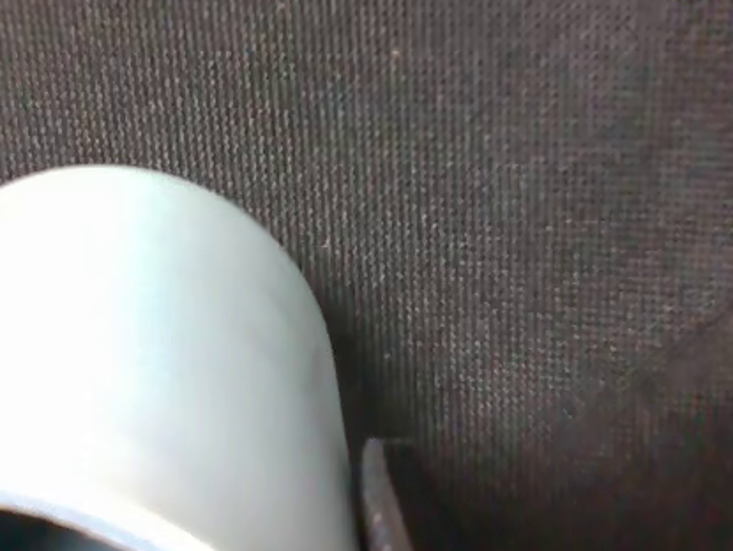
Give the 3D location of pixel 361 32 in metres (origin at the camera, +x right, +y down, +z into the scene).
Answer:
(-0.001, -0.048, 0.212)

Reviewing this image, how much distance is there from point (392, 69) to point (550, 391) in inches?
3.01

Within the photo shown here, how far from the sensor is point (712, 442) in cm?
23.5

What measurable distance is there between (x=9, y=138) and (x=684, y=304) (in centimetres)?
14.4

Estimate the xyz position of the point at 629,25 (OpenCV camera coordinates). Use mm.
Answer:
(50, -48, 209)

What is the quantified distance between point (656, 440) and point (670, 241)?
0.145 feet

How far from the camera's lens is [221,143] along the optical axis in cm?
22.1

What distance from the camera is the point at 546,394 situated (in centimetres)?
23.4

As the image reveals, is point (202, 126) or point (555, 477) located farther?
point (555, 477)

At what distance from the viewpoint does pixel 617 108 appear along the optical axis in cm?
21.4

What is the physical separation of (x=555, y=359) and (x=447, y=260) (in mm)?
32

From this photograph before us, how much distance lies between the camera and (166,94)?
0.218 meters

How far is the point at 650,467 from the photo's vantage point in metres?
0.238

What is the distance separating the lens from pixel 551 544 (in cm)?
24.5

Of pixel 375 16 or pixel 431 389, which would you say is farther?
pixel 431 389

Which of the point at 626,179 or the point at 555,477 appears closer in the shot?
the point at 626,179

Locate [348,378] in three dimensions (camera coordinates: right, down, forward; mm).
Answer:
(-4, 22, 234)

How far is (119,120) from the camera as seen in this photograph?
221 millimetres

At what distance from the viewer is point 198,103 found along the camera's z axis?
218mm
